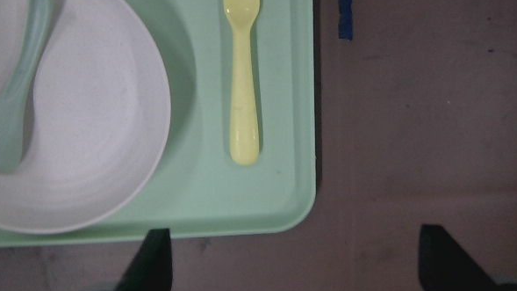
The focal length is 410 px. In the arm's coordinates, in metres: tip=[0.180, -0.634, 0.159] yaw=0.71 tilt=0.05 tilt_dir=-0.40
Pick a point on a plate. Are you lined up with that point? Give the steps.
Plate: pixel (97, 119)
Going straight down, the gripper lands at: (274, 133)
Offset right in the picture ≈ -0.133 m
Offset up in the picture ≈ 0.015 m
Picture right, in the arm's axes = (cos(yaw), sin(yaw)) = (cos(0.71), sin(0.71)) = (0.758, 0.652)
Picture up, in the arm's axes = (-sin(yaw), cos(yaw)) = (-0.652, 0.758)
Move = offset right × picture right + offset up × picture up = -0.133 × (0.758, 0.652) + 0.015 × (-0.652, 0.758) = (-0.111, -0.075) m
New position = tip + move = (0.180, -0.634) + (-0.111, -0.075) = (0.069, -0.709) m
Distance to move = √((-0.111)² + (-0.075)²) = 0.134 m
Lined up (within 0.02 m)? 0.134 ≥ 0.02, so no
